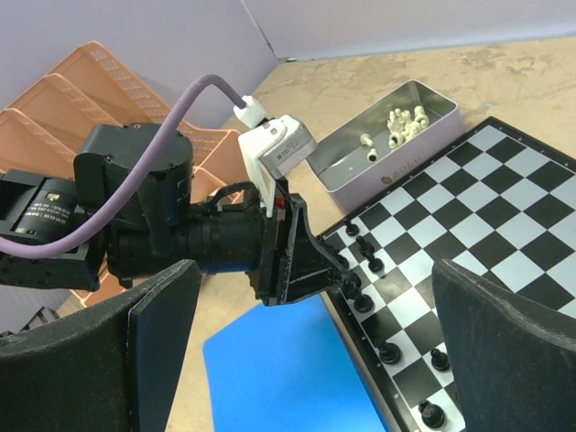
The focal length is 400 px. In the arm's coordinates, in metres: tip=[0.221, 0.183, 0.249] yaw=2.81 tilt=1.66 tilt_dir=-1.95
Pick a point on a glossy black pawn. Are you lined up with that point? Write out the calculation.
Glossy black pawn: at (433, 416)
Going straight down, the gripper lands at: (452, 429)
Error right in the image ≈ -0.013 m
Error up in the image ≈ 0.013 m
Image right, in the arm's axes = (cos(yaw), sin(yaw)) = (cos(2.81), sin(2.81)) = (-0.946, 0.326)
Image up, in the arm's axes = (-sin(yaw), cos(yaw)) = (-0.326, -0.946)
Move = error right × image right + error up × image up = -0.013 × (-0.946, 0.326) + 0.013 × (-0.326, -0.946) = (0.008, -0.017) m
New position = tip + move = (0.221, 0.183) + (0.008, -0.017) = (0.229, 0.166) m
Distance to move = √(0.008² + (-0.017)²) = 0.019 m
Lined up (within 0.02 m)? 0.019 < 0.02, so yes
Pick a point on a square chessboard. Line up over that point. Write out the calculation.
Square chessboard: at (504, 210)
Going straight down, the gripper lands at: (452, 429)
Error right in the image ≈ 0.094 m
Error up in the image ≈ 0.190 m
Image right, in the arm's axes = (cos(yaw), sin(yaw)) = (cos(2.81), sin(2.81)) = (-0.946, 0.326)
Image up, in the arm's axes = (-sin(yaw), cos(yaw)) = (-0.326, -0.946)
Move = error right × image right + error up × image up = 0.094 × (-0.946, 0.326) + 0.190 × (-0.326, -0.946) = (-0.151, -0.149) m
New position = tip + move = (0.221, 0.183) + (-0.151, -0.149) = (0.070, 0.034) m
Distance to move = √((-0.151)² + (-0.149)²) = 0.212 m
Lined up before the move (within 0.02 m)? 0.212 ≥ 0.02, so no
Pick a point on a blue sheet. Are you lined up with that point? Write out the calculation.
Blue sheet: at (288, 393)
Going straight down, the gripper lands at: (452, 429)
Error right in the image ≈ -0.150 m
Error up in the image ≈ 0.059 m
Image right, in the arm's axes = (cos(yaw), sin(yaw)) = (cos(2.81), sin(2.81)) = (-0.946, 0.326)
Image up, in the arm's axes = (-sin(yaw), cos(yaw)) = (-0.326, -0.946)
Move = error right × image right + error up × image up = -0.150 × (-0.946, 0.326) + 0.059 × (-0.326, -0.946) = (0.123, -0.105) m
New position = tip + move = (0.221, 0.183) + (0.123, -0.105) = (0.344, 0.078) m
Distance to move = √(0.123² + (-0.105)²) = 0.162 m
Lined up (within 0.02 m)? 0.162 ≥ 0.02, so no
